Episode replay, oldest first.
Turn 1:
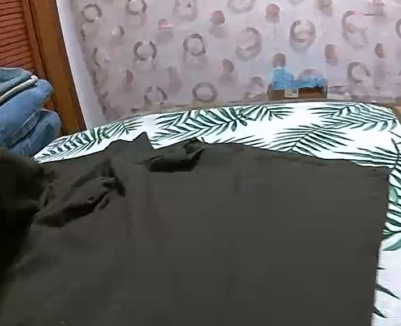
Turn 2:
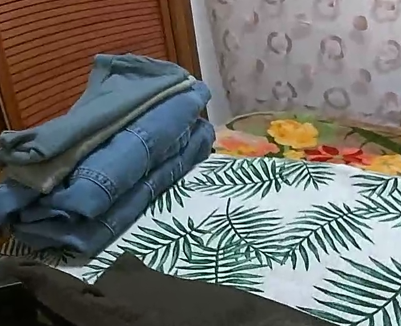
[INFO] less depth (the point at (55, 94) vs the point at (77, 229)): point at (77, 229)
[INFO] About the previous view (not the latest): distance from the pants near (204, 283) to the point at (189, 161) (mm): 150
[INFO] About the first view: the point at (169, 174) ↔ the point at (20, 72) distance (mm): 366
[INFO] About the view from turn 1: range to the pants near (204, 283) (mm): 173
